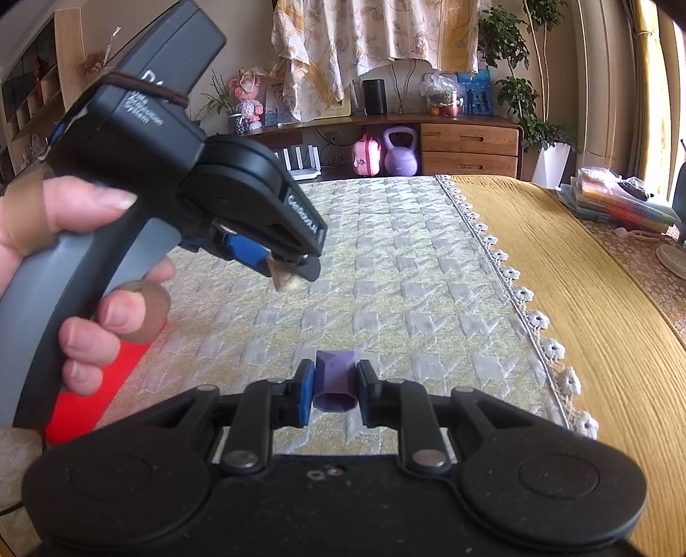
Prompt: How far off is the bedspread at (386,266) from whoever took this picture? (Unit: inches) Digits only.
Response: 12.8

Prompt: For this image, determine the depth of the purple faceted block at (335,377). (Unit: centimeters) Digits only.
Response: 12.2

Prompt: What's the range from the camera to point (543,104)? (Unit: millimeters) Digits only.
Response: 1194

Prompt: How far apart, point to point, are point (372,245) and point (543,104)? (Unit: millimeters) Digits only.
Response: 1621

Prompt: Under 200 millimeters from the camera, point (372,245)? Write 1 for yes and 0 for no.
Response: 0

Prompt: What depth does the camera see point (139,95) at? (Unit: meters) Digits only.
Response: 0.076

